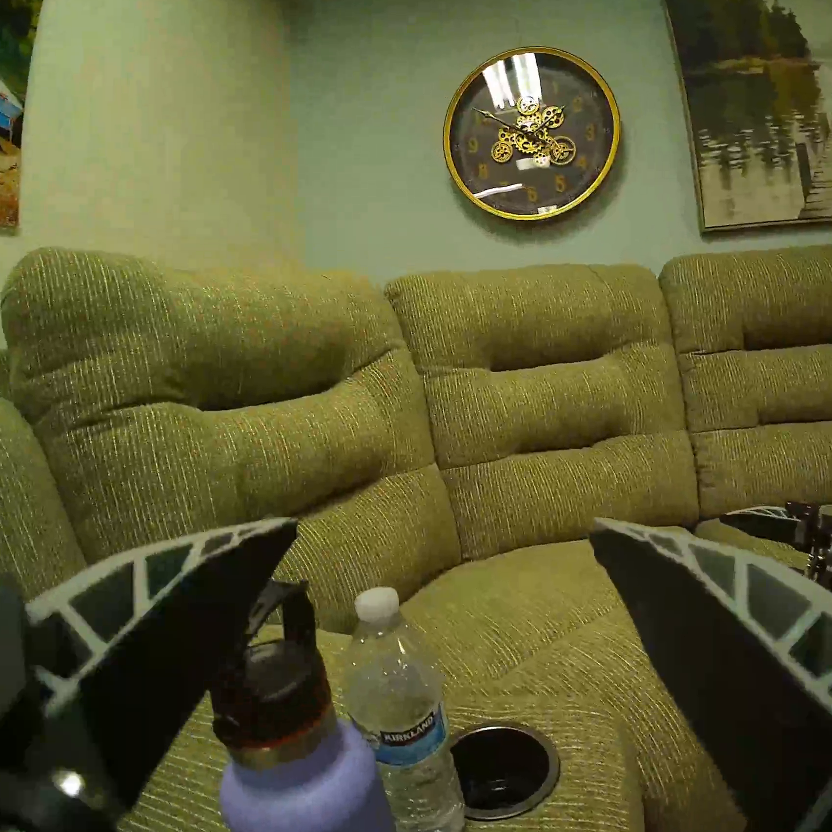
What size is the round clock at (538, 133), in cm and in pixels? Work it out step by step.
Physical size ≈ 59.1 cm
Edge pixels: (443, 133), (619, 133)
Apparent size = 619 − 443 = 176 px
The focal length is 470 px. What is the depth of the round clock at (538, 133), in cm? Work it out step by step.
Distance from the camera = focal length × physical size ÷ apparent size = 470 × 59.1 ÷ 176 = 157.8 cm
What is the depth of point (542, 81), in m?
1.497
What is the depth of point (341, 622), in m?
0.714
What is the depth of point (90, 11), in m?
0.881
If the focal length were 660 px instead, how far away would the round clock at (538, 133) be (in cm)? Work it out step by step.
Distance from the camera = focal length × physical size ÷ apparent size = 660 × 59.1 ÷ 176 = 221.6 cm
